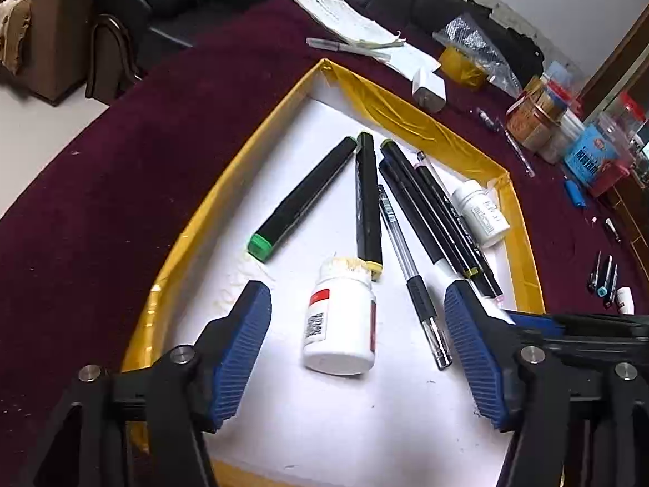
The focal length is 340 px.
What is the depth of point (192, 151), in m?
0.202
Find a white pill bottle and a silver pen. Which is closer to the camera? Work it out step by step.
White pill bottle: at (341, 313), depth ≈ 15.0 cm
Silver pen: at (418, 291), depth ≈ 21.2 cm
Depths: 15.0 < 21.2
Closer: white pill bottle
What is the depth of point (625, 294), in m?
0.384
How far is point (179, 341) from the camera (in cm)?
12.7
